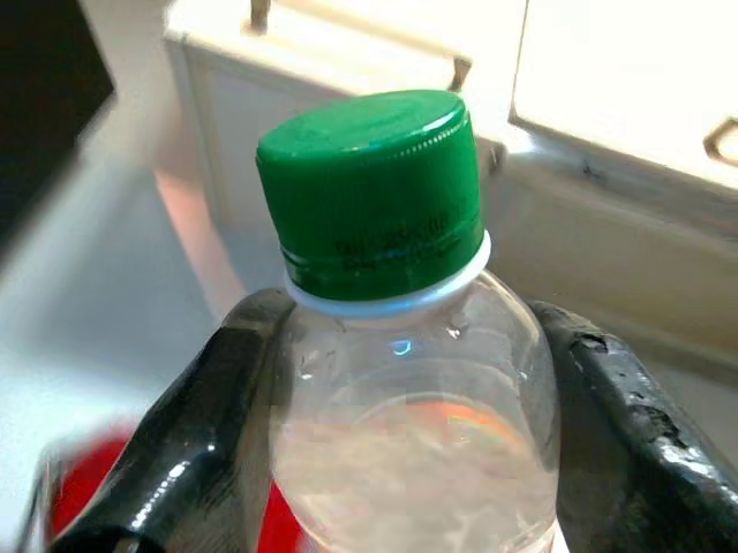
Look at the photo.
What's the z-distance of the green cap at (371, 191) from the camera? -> Approximately 58 mm.
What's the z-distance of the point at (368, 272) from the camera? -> Approximately 62 mm.
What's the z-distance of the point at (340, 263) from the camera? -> Approximately 62 mm.
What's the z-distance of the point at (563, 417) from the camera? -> Approximately 76 mm.
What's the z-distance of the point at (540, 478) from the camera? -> Approximately 81 mm.
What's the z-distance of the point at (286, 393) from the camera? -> Approximately 79 mm.
